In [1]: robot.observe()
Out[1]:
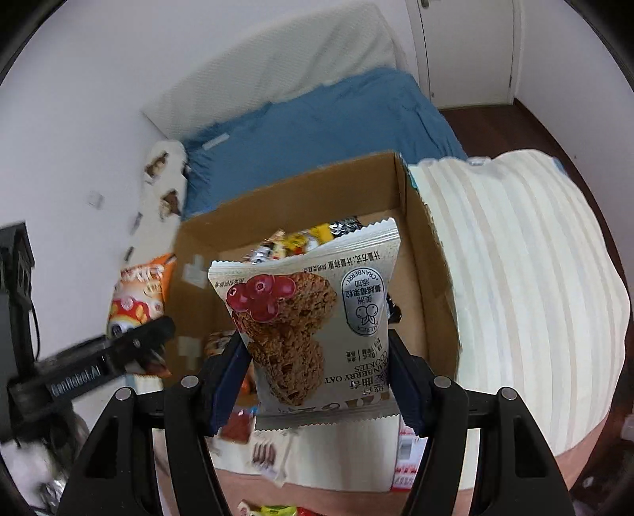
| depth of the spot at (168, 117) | 96.6 centimetres. |
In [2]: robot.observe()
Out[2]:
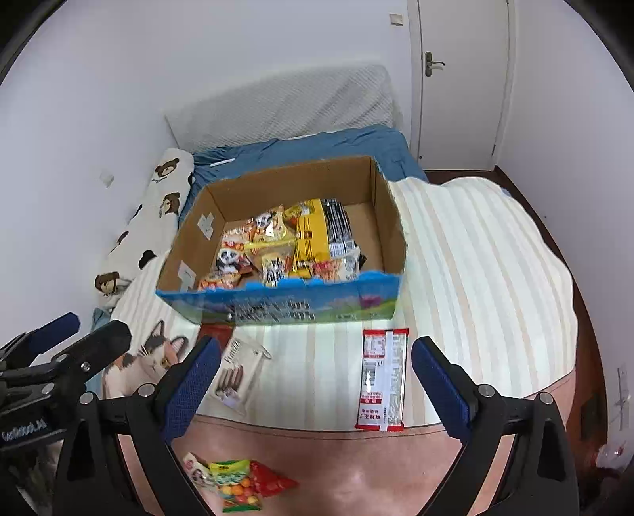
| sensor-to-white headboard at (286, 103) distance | 105.2 centimetres. |
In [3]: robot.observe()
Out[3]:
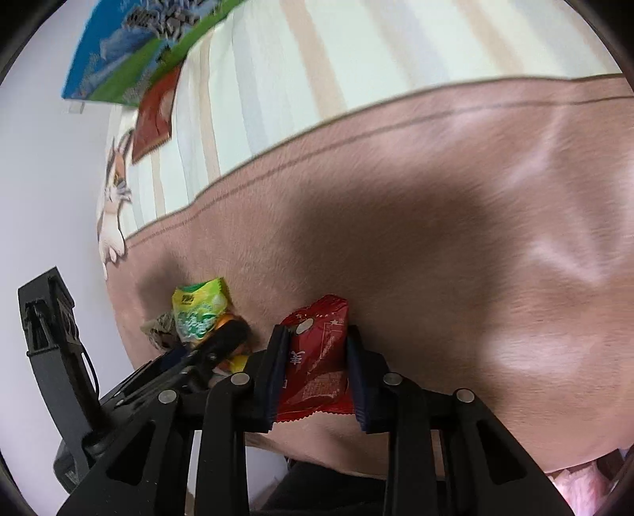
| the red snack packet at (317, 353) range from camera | 10.1 centimetres. |
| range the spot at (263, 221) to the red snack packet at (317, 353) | 7.3 centimetres. |
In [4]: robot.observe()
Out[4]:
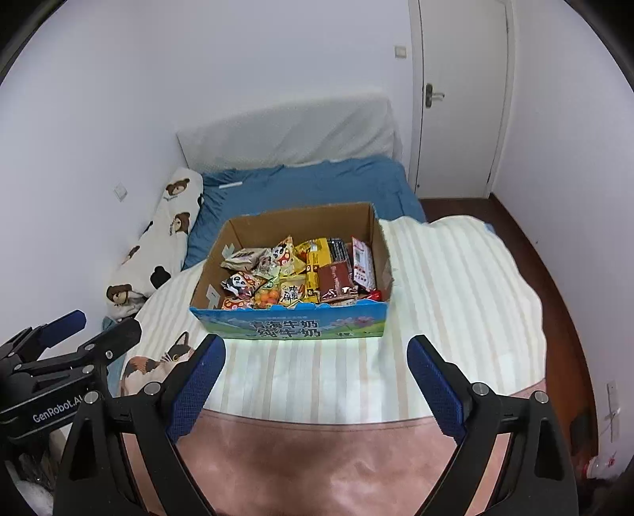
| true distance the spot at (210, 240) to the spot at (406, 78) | 133.3 centimetres. |
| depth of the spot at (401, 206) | 86.2 centimetres. |
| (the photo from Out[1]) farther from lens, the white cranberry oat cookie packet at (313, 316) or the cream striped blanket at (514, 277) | The cream striped blanket. |
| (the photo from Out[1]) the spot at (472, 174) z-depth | 26.4 centimetres. |
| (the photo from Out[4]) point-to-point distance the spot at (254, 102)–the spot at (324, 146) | 51.1 centimetres. |
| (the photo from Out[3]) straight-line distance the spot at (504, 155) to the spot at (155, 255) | 26.4 centimetres. |
